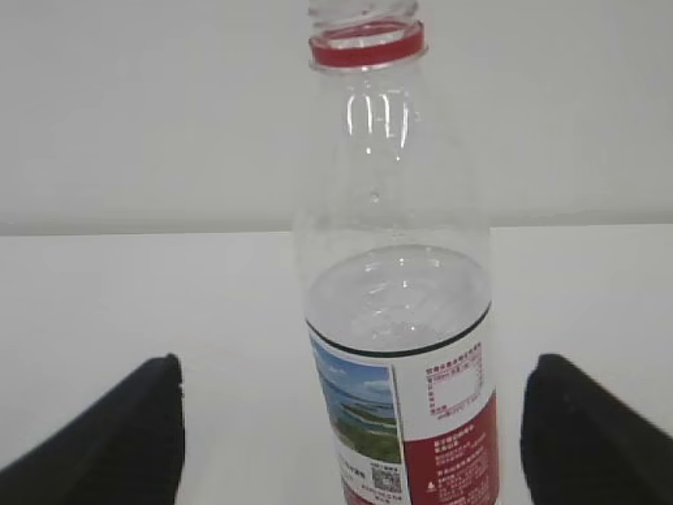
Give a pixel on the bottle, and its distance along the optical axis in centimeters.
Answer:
(404, 387), 19.0 centimeters

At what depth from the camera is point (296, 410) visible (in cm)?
35.2

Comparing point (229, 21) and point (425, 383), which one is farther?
point (229, 21)

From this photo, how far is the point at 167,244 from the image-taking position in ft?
1.783

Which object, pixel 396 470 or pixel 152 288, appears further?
pixel 152 288

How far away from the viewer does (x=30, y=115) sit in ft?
1.778

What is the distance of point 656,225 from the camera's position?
459 millimetres

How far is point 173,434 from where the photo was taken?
0.108 metres

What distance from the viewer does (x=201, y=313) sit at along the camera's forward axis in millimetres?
448

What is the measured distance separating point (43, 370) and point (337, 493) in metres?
0.225

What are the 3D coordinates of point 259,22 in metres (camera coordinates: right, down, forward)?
(-0.054, -0.163, 0.455)

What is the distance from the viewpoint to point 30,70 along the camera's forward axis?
51.7 centimetres

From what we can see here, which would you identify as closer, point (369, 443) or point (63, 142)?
point (369, 443)

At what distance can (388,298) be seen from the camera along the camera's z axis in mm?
182

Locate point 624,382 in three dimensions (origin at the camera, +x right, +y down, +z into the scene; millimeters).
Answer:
(151, 68, 334)

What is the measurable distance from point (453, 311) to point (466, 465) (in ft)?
0.204

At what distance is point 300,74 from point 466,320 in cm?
33.0

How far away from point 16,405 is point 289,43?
0.971 feet
